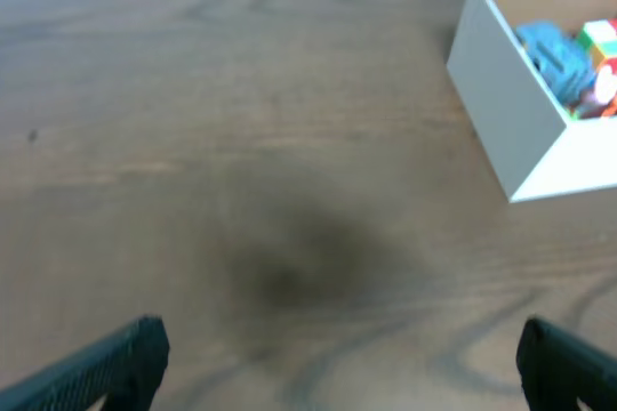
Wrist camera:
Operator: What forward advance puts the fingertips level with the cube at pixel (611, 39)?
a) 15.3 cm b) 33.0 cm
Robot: b
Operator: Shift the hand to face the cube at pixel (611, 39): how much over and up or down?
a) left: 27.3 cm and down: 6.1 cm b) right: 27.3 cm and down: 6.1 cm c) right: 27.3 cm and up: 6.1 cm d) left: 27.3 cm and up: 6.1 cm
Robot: c
